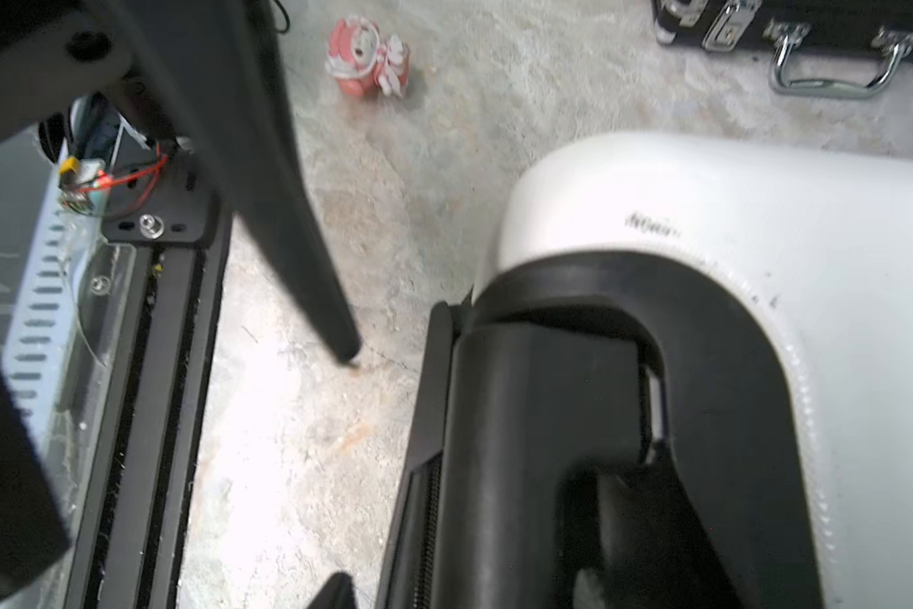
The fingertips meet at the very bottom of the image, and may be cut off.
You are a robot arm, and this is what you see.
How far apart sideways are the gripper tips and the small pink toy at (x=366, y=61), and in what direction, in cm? Left: 7 centimetres.
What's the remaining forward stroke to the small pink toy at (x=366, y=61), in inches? About 13 inches.
